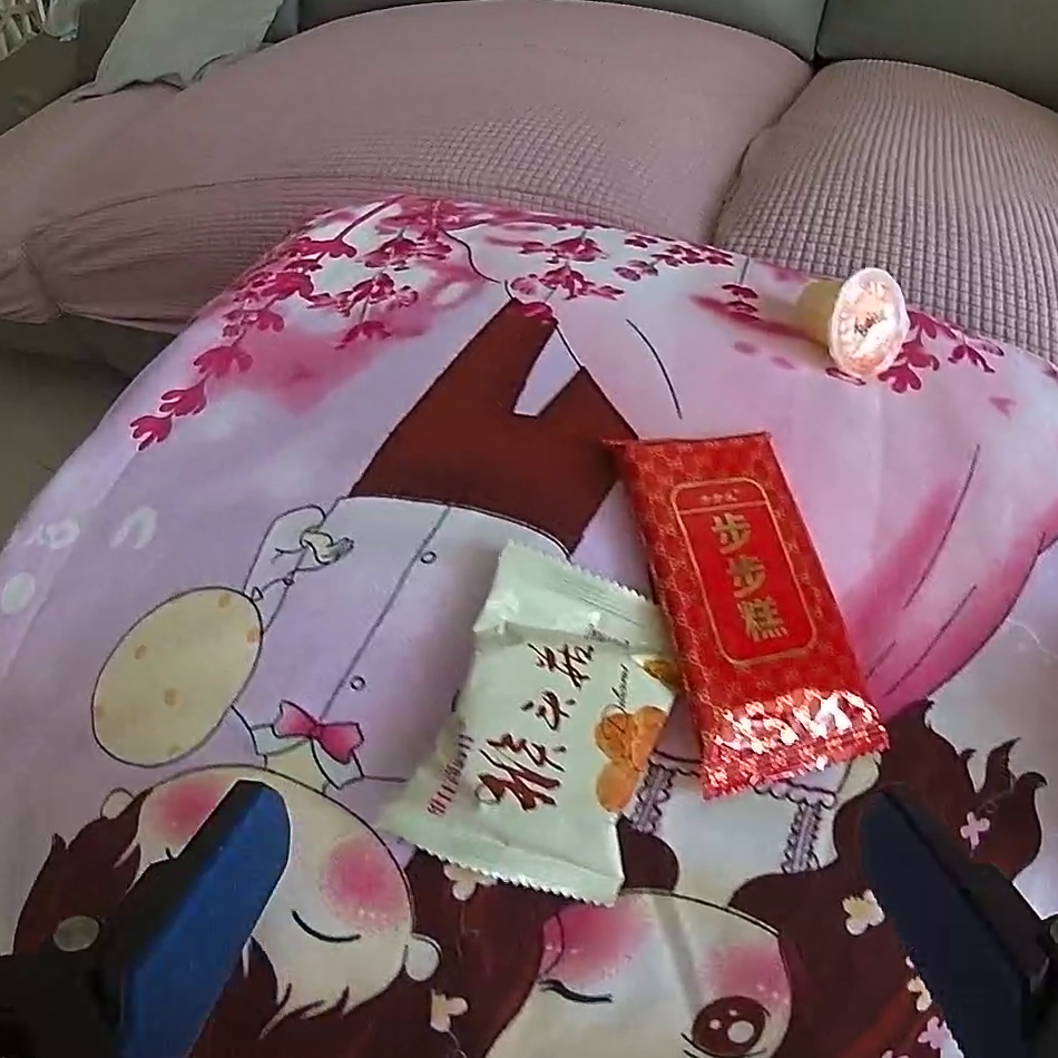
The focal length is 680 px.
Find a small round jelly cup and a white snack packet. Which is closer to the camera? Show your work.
Small round jelly cup: pixel (863, 319), depth ~ 24.0 cm
White snack packet: pixel (544, 746), depth ~ 17.0 cm
Comparison: 17.0 < 24.0
Answer: white snack packet
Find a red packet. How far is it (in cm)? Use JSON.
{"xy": [740, 601], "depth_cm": 19.3}
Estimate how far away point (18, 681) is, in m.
0.192
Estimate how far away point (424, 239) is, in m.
0.304
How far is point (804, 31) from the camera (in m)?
0.570
